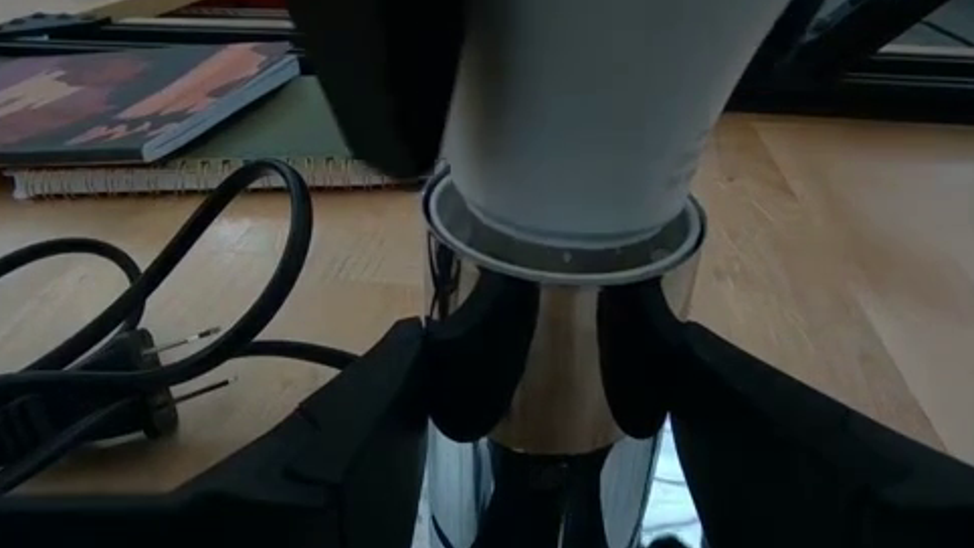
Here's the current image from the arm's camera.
Q: find the forward offset of the book at (116,108) from the fingertips along the tool axis
(Unit: centimeters) Just the number.
A: 21.2
Q: Is the book at (116,108) left or right of the robot hand?
A: left
Q: In the tool frame, what's the up/down move from the current aim to the book at (116,108) (centimeters)?
A: up by 0.7
